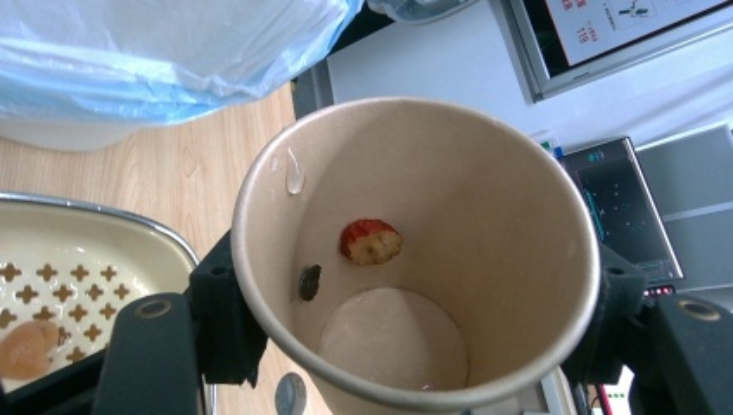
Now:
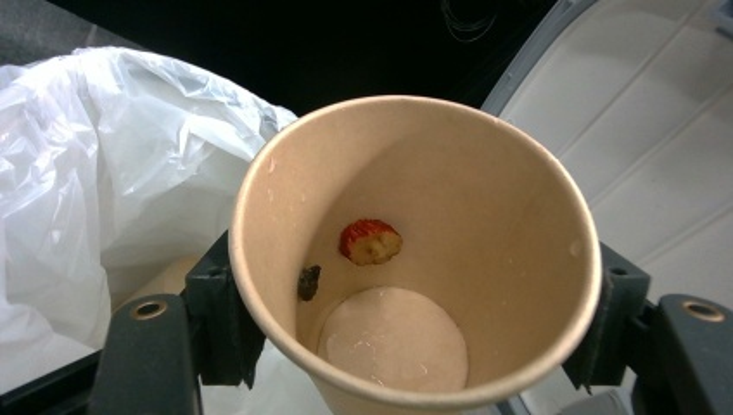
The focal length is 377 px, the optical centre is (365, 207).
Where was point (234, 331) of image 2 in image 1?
on the gripper
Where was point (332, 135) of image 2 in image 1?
moved
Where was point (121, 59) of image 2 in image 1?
out of view
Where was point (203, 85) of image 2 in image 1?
out of view
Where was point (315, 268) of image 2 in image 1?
moved
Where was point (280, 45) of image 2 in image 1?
out of view
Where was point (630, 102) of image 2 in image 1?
out of view
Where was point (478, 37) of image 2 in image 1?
out of view
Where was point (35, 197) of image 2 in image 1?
out of view
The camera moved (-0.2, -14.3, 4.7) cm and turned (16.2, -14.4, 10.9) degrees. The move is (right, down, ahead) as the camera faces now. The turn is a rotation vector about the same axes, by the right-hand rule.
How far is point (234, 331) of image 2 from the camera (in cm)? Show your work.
Match in image 1: it moves with the camera, so can't triangulate
Estimated depth ≈ 7.1 cm
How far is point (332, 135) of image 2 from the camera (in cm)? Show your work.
Match in image 1: it moved, so can't triangulate
Estimated depth ≈ 9.4 cm
